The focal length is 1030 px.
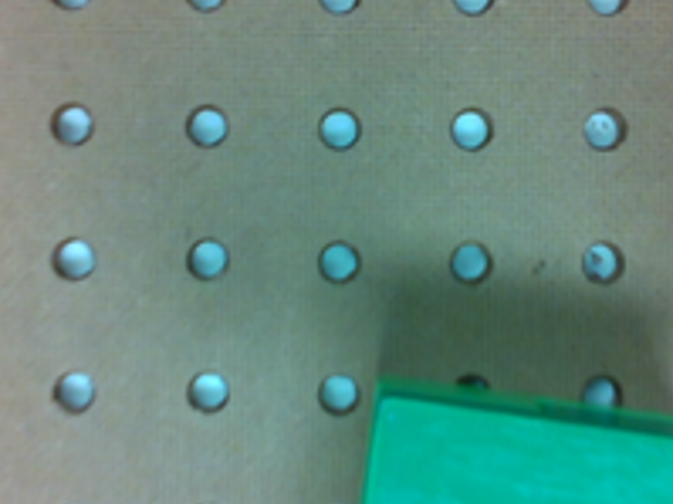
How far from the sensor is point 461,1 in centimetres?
19.9

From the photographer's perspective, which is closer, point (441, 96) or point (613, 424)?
point (613, 424)

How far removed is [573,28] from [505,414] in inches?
3.01

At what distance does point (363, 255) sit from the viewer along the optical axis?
0.198 metres

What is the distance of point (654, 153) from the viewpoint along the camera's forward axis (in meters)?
0.196

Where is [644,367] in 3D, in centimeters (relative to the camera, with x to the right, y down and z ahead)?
(5.9, 2.2, 19.7)

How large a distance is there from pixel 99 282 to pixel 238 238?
2.8cm

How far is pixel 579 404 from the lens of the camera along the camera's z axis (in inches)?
7.59

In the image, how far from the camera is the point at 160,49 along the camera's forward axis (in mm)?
198

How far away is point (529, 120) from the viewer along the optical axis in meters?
0.197

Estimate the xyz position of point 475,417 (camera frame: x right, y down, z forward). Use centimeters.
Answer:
(2.2, 2.7, 16.6)

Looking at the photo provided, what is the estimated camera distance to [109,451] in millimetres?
199

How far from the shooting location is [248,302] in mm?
198

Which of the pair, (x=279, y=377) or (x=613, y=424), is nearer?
(x=613, y=424)

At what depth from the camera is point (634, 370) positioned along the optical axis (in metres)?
0.197

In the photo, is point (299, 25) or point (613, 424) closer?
point (613, 424)

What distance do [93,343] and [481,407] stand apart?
0.251 ft

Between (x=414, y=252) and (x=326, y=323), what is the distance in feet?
0.071

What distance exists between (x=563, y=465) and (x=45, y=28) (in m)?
0.123

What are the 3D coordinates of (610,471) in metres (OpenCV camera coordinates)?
(0.044, 0.035, 0.165)

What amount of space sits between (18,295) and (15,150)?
1.08 inches
